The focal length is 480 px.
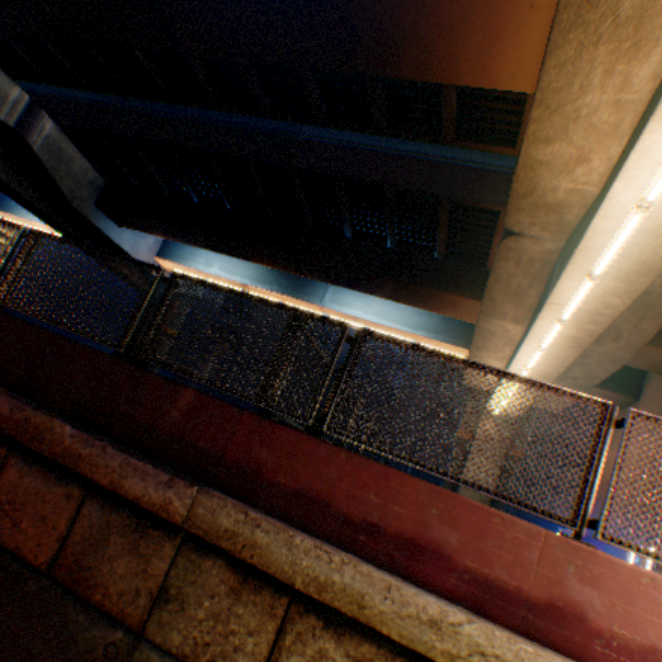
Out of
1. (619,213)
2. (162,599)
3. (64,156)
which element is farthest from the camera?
(64,156)

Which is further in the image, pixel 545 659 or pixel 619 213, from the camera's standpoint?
pixel 619 213

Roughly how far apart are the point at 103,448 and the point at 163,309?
6.24 ft

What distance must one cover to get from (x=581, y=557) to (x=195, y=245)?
68.5 ft

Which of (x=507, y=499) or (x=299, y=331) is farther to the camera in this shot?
(x=299, y=331)

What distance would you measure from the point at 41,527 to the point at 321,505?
3.02 metres

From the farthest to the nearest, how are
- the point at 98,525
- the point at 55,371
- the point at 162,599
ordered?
1. the point at 55,371
2. the point at 98,525
3. the point at 162,599

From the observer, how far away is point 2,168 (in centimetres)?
1881

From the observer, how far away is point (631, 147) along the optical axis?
23.5 feet

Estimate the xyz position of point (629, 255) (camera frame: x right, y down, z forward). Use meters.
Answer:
(5.33, -1.33, 9.24)

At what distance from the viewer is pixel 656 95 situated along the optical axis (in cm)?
653

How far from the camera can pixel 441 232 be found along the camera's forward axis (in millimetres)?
16365

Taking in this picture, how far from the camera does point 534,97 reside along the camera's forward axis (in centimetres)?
756

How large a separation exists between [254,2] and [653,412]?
18.1m

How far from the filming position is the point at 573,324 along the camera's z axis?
41.4 ft

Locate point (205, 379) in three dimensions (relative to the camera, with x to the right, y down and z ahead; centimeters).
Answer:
(-144, 56, 536)

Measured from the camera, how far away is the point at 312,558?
4.12m

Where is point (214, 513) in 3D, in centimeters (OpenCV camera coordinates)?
(-110, 172, 439)

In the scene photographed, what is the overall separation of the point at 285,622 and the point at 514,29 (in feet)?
27.7

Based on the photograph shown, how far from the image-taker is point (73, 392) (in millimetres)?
5533

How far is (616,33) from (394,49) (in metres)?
3.54

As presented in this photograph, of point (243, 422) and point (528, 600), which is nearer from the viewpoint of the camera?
point (528, 600)

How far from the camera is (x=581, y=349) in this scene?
45.3ft
